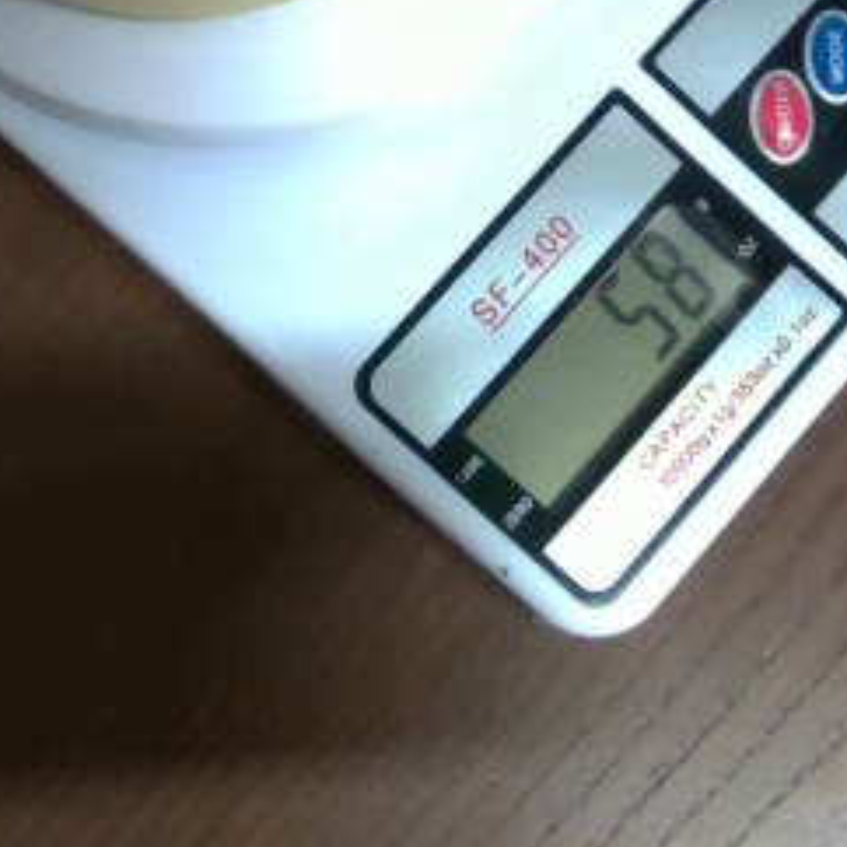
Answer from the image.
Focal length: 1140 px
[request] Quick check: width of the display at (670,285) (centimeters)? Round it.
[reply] Roughly 2 cm.
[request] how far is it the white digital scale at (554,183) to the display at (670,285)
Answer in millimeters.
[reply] Straight line: 25 mm.
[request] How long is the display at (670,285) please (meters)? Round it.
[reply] close to 0.05 m
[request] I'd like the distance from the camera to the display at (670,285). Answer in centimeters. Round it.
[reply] Roughly 18 cm from the viewpoint.
